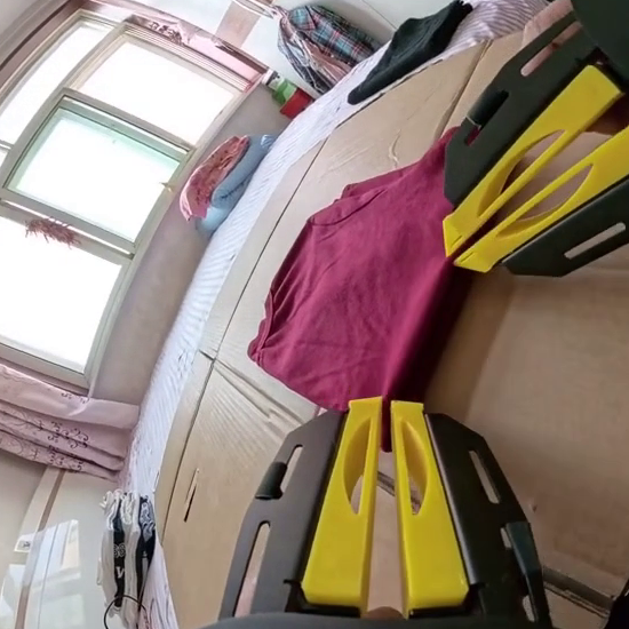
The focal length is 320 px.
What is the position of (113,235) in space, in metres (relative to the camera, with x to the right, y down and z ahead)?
(-2.004, -0.888, 2.980)

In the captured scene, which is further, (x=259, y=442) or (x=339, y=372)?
(x=259, y=442)

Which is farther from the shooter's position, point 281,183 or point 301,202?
point 281,183

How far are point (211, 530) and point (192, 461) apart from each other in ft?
0.922

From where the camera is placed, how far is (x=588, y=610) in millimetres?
80

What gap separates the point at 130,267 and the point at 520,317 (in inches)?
129.04

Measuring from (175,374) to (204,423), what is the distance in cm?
105.1

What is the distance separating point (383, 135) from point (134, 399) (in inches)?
117.72

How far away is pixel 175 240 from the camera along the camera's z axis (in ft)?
9.745

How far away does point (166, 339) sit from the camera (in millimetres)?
2873

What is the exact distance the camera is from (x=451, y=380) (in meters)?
0.253

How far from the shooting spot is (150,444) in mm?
1704

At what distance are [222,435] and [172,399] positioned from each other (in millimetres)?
1080

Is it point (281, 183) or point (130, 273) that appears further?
point (130, 273)

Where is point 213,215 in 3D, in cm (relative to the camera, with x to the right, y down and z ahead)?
(-83.0, -82.6, 262.1)

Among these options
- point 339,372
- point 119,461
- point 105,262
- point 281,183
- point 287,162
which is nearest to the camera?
point 339,372

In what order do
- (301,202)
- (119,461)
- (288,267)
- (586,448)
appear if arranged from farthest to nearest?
(119,461), (301,202), (288,267), (586,448)

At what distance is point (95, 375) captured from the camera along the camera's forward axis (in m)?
2.618

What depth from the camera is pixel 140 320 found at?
283.5cm

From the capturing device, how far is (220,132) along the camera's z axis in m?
3.163

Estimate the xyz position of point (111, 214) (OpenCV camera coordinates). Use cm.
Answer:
(-207.5, -111.9, 301.2)

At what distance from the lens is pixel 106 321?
273.3 cm

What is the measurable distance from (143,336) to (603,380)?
321.7 cm
